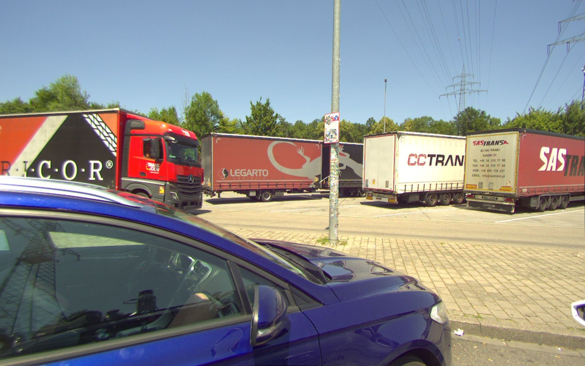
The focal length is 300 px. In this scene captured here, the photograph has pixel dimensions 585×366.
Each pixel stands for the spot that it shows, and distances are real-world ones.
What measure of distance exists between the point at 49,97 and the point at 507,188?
57.6 metres

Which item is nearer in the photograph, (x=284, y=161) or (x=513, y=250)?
(x=513, y=250)

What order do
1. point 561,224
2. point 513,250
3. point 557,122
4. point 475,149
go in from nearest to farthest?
1. point 513,250
2. point 561,224
3. point 475,149
4. point 557,122

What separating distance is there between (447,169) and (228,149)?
13180mm

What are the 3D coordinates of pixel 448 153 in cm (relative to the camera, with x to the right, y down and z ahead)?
(918, -181, 1796)

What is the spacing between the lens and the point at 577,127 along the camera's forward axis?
3568cm

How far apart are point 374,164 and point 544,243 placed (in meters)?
10.00

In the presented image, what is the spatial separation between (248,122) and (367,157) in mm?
30941

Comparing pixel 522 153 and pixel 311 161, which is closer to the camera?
pixel 522 153

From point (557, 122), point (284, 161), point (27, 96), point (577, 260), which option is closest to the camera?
point (577, 260)

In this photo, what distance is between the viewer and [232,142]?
17868 millimetres

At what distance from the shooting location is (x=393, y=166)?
1587cm

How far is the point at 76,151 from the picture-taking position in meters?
12.0

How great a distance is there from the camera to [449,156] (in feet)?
59.4

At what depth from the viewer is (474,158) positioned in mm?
15843

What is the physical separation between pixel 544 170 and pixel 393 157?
7983mm

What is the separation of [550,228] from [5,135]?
2144 centimetres

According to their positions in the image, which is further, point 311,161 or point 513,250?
point 311,161

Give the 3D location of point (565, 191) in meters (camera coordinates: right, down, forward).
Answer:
(15.69, 0.38, 17.37)

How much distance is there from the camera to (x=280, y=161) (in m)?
19.6

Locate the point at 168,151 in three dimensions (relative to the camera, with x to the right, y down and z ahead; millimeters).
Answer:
(-5572, -1447, 13271)

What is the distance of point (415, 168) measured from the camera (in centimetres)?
1665

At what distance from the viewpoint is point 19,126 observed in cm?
1266
